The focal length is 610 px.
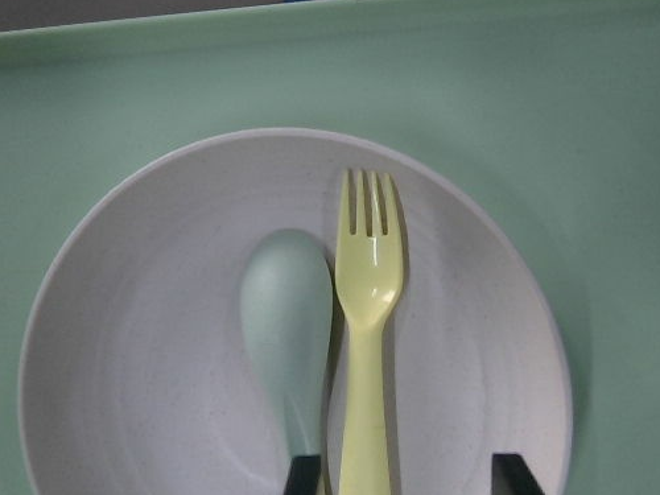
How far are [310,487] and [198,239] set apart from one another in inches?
5.00

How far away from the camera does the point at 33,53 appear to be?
0.850 feet

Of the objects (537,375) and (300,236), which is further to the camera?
(300,236)

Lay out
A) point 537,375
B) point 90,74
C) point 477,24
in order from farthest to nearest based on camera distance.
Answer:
point 90,74 → point 477,24 → point 537,375

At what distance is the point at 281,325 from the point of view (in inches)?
8.92

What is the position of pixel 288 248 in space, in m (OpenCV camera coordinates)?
(-0.016, 0.001, 0.232)

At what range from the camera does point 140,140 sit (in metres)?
0.25

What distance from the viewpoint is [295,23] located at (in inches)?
9.49

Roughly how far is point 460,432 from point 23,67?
230 millimetres

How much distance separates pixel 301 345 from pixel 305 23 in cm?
12.3

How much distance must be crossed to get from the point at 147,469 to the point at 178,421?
2.3 cm

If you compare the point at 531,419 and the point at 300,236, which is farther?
the point at 300,236

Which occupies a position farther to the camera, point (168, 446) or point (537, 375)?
point (168, 446)

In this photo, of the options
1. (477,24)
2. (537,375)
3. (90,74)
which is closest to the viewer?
(537,375)

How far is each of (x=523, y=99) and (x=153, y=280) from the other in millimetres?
158

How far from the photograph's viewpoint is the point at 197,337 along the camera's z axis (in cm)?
24.5

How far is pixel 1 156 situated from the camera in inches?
10.35

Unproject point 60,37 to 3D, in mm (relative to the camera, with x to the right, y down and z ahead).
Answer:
(-108, -84, 255)

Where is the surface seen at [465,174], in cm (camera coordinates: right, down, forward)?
(5.2, -2.8, 23.2)

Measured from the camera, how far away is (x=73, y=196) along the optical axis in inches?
10.16

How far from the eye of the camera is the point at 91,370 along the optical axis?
0.24 m

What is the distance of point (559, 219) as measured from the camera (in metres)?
0.23

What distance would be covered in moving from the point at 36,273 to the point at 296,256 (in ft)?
0.37
